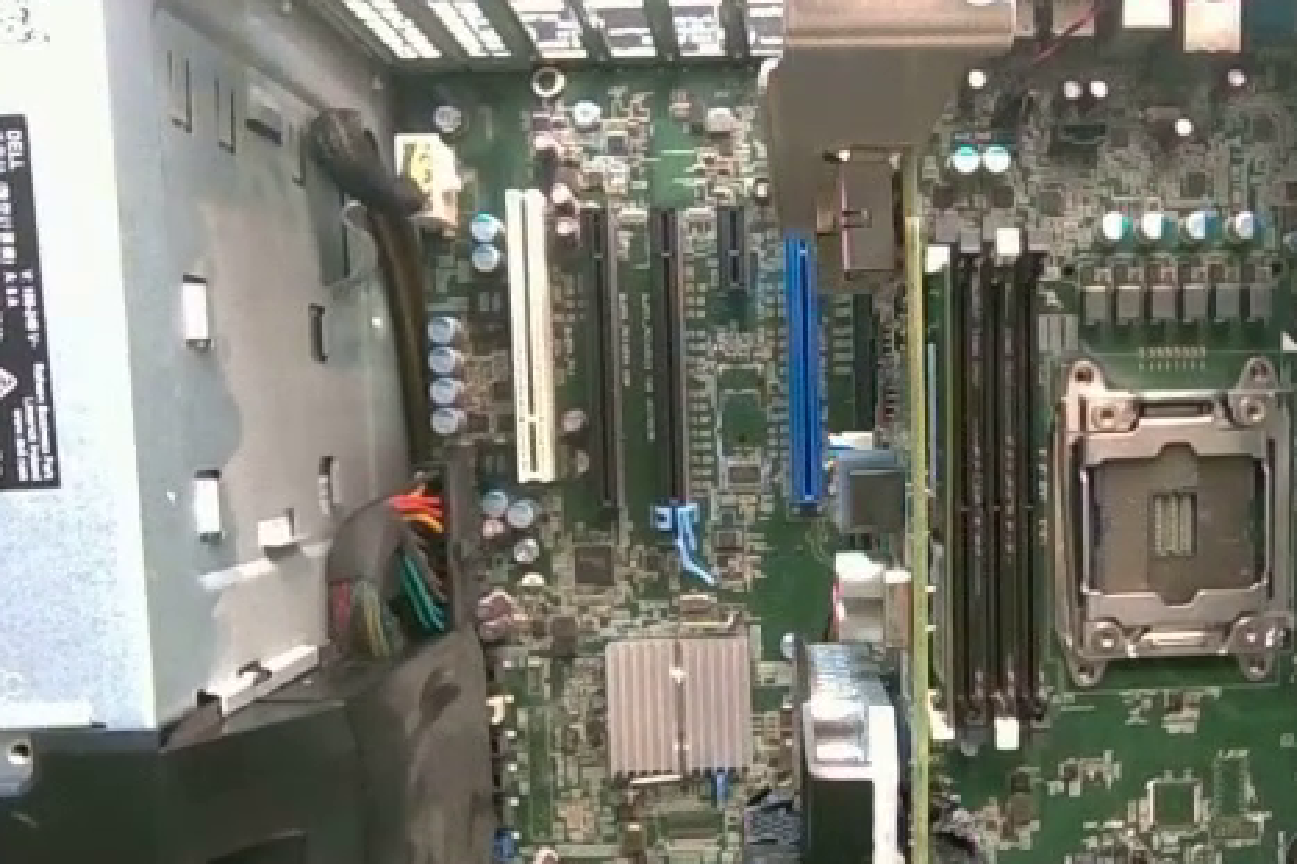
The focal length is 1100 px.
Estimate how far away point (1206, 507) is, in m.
0.345
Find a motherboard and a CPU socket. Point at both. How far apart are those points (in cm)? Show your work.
Motherboard: at (1184, 590), depth: about 34.6 cm
CPU socket: at (1173, 482), depth: about 34.4 cm
Difference in the image plane: about 3.5 cm
Depth difference = 34.6 - 34.4 = 0.2 cm
Distance = sqrt(difference in the image plane^2 + depth difference^2) = sqrt(3.5^2 + 0.2^2) = 3.5 cm
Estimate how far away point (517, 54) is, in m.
0.316
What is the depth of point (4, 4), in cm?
18.5
